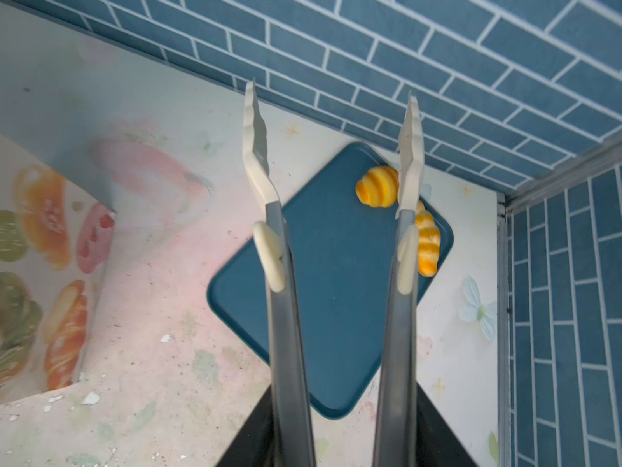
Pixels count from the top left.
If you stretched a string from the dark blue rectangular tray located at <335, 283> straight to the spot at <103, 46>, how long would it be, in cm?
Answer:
54 centimetres
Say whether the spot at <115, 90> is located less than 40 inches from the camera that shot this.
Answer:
yes
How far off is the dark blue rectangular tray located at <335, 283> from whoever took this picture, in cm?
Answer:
42 centimetres
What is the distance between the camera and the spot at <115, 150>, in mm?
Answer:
447 millimetres
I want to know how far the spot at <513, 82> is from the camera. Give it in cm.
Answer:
36 centimetres
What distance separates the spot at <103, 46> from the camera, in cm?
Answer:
50 centimetres
